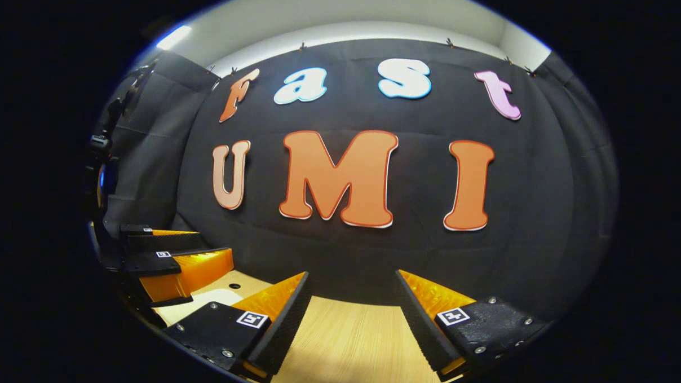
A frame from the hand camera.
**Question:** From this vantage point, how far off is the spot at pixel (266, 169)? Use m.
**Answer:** Estimated at 0.594 m.

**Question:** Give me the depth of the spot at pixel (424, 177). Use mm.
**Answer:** The spot at pixel (424, 177) sits about 468 mm away.

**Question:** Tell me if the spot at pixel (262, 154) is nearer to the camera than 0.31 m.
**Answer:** no

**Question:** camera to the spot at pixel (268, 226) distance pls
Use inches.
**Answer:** It's about 23.6 in away.

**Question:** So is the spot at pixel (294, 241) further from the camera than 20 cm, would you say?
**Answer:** yes

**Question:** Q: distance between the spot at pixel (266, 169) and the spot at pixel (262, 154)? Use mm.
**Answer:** It comes to 68 mm.

